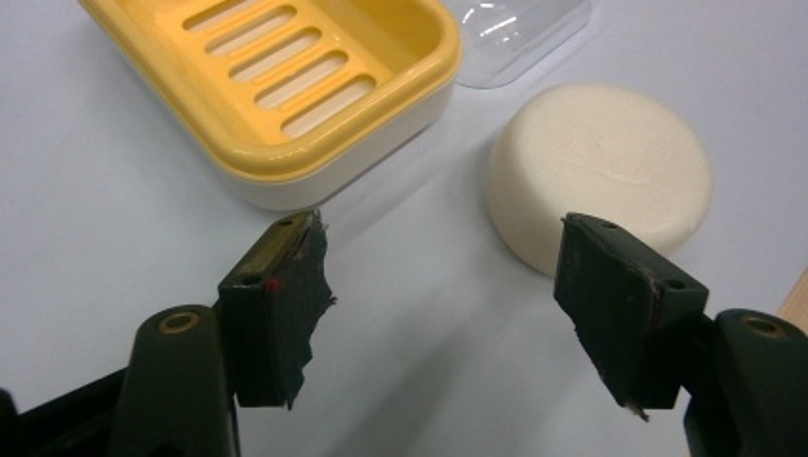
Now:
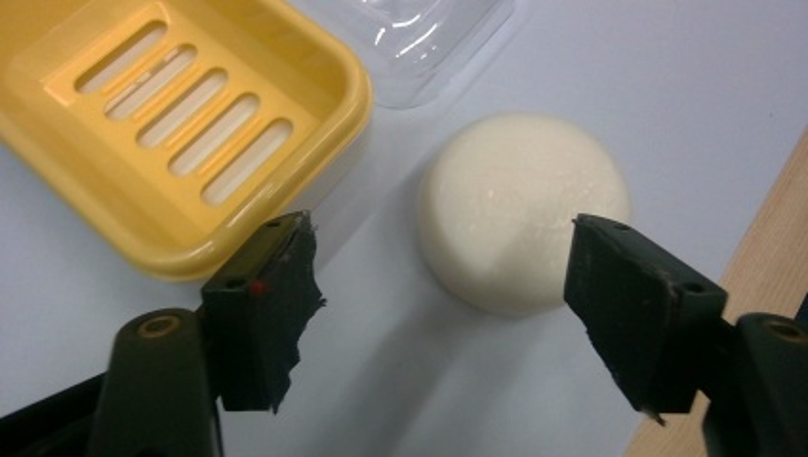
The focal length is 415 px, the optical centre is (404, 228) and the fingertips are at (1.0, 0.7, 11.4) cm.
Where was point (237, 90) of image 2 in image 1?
[327, 46]
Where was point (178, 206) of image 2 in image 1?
[256, 131]
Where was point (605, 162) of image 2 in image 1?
[686, 134]
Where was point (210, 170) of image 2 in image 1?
[291, 109]
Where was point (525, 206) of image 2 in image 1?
[606, 160]
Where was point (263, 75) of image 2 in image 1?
[355, 37]
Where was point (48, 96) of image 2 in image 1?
[158, 28]
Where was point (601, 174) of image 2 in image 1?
[682, 143]
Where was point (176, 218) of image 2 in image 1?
[253, 142]
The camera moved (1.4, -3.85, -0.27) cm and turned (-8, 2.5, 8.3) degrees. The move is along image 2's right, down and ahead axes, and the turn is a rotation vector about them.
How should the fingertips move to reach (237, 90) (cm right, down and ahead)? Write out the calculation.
Same point in image 1: (327, 46)
Lens distortion: small
Corrected for the turn = (327, 46) rotated by (8, -2.5, -8.3) degrees = (269, -14)
Parallax in y = -14 − 90 = -104 px
Pixels from centre = -14 − 228 = -242 px
Depth = (focal length × move down − pixels from centre × move ahead) / parallax = (415 × (-3.85) − (-242) × (-0.27)) / (-104) = (-1597.75 − 65.34) / (-104) = -1663.09 / (-104) = 16.0 cm
Right of the camera = (x − centre x) × depth / focal length = (237 − 404) × 16.0 / 415 = -6.4 cm
Down from the camera = (y − centre y) × depth / focal length = (90 − 228) × 16.0 / 415 = -5.3 cm
Offset = (right, down, depth) − fingertips = (-6.4, -5.3, 16.0) − (1.0, 0.7, 11.4) = (-7.4, -6.0, 4.6) cm
Between the fingers? no
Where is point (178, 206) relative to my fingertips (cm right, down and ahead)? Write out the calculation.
Same point in image 1: (256, 131)
Lens distortion: small
Corrected for the turn = (256, 131) rotated by (8, -2.5, -8.3) degrees = (211, 91)
Parallax in y = 91 − 206 = -115 px
Pixels from centre = 91 − 228 = -137 px
Depth = (focal length × move down − pixels from centre × move ahead) / parallax = (415 × (-3.85) − (-137) × (-0.27)) / (-115) = (-1597.75 − 36.99) / (-115) = -1634.74 / (-115) = 14.2 cm
Right of the camera = (x − centre x) × depth / focal length = (178 − 404) × 14.2 / 415 = -7.7 cm
Down from the camera = (y − centre y) × depth / focal length = (206 − 228) × 14.2 / 415 = -0.8 cm
Offset = (right, down, depth) − fingertips = (-7.7, -0.8, 14.2) − (1.0, 0.7, 11.4) = (-8.7, -1.5, 2.8) cm
Between the fingers? no
